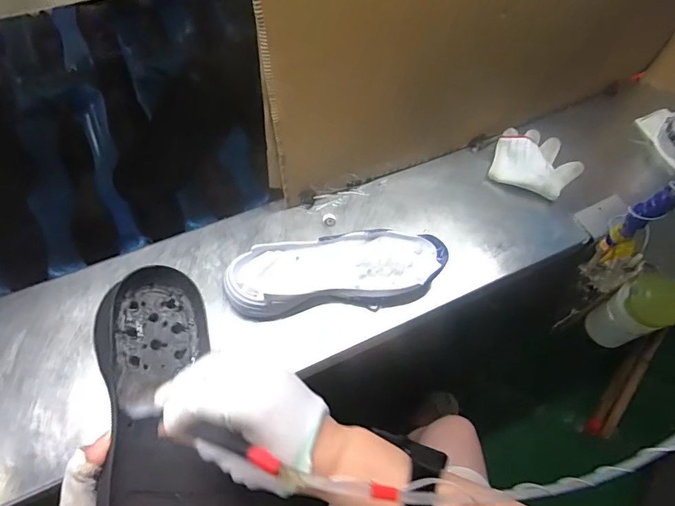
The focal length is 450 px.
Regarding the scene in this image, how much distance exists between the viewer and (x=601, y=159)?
733 millimetres

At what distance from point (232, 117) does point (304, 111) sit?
0.363 ft

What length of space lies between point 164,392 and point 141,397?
0.043 m

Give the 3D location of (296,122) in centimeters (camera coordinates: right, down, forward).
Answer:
(-6.5, -20.4, 70.3)

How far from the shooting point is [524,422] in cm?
120.5

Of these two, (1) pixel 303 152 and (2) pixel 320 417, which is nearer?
(2) pixel 320 417

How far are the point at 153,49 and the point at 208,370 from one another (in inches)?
29.46

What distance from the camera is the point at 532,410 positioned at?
118.6cm

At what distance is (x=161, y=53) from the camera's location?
0.841 meters

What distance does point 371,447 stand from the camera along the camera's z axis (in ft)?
1.057

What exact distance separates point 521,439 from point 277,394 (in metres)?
1.061

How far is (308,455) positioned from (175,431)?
3.66 inches

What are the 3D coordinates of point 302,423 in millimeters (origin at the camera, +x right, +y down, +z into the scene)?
(-24, 117, 309)

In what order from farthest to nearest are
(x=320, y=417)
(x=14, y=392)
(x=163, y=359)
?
1. (x=14, y=392)
2. (x=163, y=359)
3. (x=320, y=417)

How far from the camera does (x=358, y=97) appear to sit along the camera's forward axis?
0.696m

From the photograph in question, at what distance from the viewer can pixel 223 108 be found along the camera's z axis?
66.9 centimetres

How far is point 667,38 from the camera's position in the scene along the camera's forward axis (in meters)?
0.738

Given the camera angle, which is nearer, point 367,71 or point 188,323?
point 188,323

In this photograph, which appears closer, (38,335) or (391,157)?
(38,335)

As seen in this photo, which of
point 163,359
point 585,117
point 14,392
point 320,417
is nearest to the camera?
point 320,417

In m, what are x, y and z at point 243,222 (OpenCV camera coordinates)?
(-0.131, -0.043, 0.627)

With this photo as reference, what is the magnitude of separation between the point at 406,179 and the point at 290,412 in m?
0.451

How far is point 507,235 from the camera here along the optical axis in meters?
0.650
